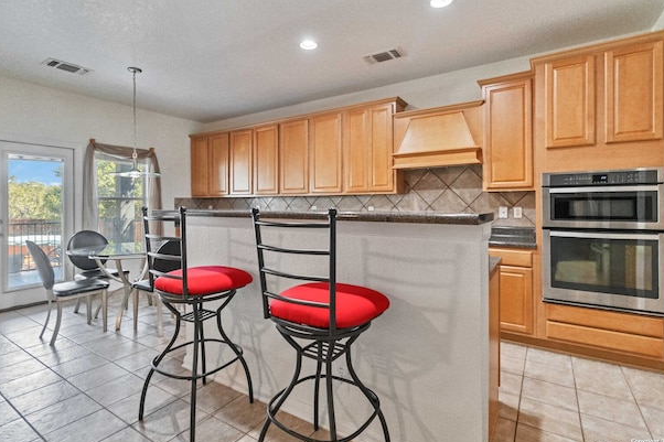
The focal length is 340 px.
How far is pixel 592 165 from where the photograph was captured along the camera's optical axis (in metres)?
2.65

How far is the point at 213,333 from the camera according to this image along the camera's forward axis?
2304 mm

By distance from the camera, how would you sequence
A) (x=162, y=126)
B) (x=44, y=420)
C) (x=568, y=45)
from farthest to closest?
(x=162, y=126)
(x=568, y=45)
(x=44, y=420)

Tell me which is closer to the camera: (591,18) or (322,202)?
(591,18)

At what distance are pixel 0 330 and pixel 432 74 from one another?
521 cm

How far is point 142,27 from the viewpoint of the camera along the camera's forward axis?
2.68m

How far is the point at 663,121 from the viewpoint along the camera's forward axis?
2426 millimetres

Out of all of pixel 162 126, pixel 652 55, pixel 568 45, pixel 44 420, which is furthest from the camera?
pixel 162 126

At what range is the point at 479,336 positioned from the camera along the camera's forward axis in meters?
1.41

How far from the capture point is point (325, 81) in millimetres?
3966

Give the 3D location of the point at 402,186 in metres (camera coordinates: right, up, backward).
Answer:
(0.82, 0.40, -3.98)

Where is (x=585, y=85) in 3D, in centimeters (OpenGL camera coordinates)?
(198, 106, -266)

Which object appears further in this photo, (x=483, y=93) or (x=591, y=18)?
(x=483, y=93)

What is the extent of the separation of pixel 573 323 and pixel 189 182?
18.2ft

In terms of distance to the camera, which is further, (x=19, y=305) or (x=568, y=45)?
(x=19, y=305)

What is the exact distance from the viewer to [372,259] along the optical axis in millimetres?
1638

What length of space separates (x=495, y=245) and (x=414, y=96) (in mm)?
2000

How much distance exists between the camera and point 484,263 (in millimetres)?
1451

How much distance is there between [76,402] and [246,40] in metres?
2.99

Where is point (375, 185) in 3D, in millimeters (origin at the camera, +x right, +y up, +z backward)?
(507, 415, -3948)

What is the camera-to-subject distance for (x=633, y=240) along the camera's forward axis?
2505 millimetres

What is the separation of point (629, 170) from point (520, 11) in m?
1.43

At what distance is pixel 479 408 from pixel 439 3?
8.46 feet
